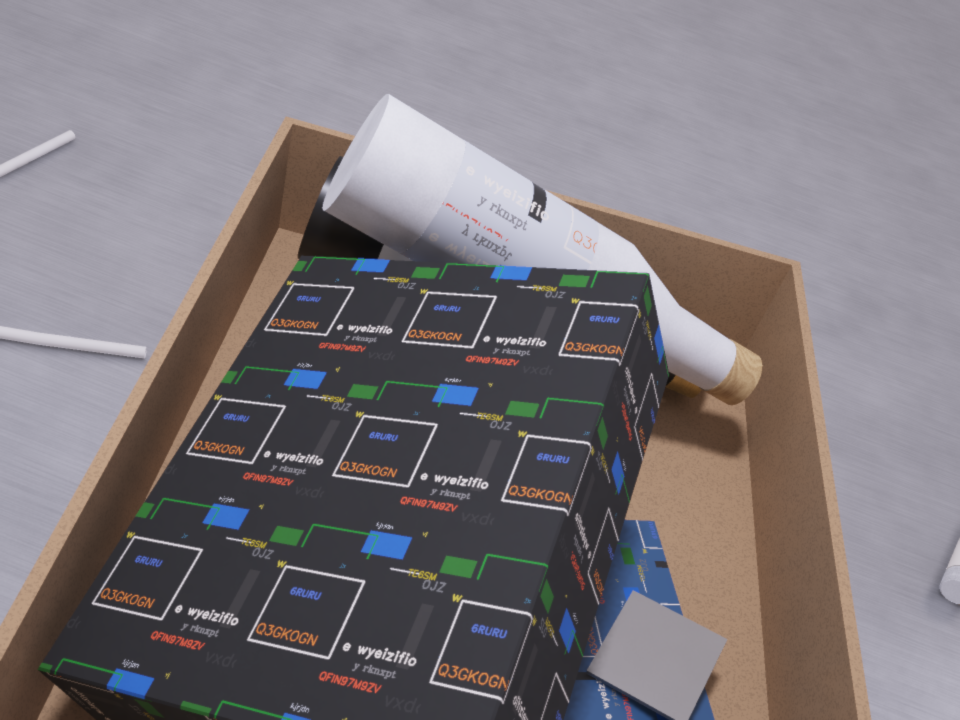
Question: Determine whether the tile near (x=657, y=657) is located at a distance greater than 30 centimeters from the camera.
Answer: yes

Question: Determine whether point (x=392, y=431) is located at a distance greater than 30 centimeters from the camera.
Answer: yes

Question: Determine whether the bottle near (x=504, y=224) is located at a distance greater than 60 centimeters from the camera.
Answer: no

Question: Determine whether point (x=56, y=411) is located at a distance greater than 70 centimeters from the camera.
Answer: no

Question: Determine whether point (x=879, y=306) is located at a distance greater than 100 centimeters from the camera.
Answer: no

